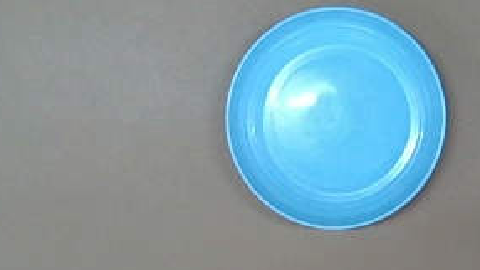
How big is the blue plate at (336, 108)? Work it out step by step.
True size ≈ 19.9 cm
Edges: (336, 7), (336, 228)
Apparent size = 228 - 7 = 221 px
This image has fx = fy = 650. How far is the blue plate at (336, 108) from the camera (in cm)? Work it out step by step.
Depth = focal length × true size / apparent size = 650 × 19.9 / 221 = 58.5 cm
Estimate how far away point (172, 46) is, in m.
0.611
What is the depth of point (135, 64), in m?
0.614
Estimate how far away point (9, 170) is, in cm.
63.3
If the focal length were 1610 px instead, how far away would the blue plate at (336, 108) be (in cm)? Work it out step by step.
Depth = focal length × true size / apparent size = 1610 × 19.9 / 221 = 145.0 cm
